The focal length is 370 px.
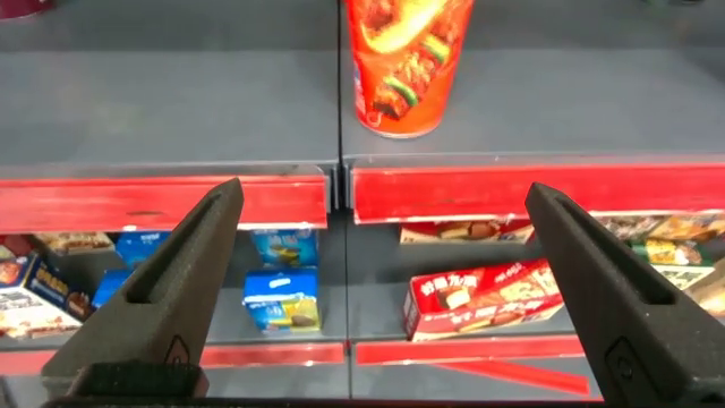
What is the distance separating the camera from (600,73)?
31.8 centimetres

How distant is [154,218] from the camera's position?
10.30 inches

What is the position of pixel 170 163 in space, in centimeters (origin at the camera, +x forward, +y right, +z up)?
(25.7, -13.1, 2.6)

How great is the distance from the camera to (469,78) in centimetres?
31.2

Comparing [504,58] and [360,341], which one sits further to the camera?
[360,341]

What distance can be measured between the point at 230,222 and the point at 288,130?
0.585 feet

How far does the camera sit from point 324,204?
264 millimetres

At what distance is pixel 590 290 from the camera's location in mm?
89

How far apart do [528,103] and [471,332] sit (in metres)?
0.404

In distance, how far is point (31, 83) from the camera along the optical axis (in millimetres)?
305

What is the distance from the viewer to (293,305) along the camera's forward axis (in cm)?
50.5

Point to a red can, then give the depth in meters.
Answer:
[404, 62], 0.226 meters

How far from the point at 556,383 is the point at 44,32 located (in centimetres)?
108.7

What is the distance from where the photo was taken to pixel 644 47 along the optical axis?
34.2cm

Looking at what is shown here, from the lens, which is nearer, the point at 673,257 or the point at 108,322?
the point at 108,322

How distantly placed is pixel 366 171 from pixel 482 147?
84 millimetres

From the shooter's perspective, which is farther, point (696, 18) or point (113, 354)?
point (696, 18)

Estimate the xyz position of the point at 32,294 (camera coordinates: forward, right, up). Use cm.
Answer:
(48.0, -42.6, -12.1)
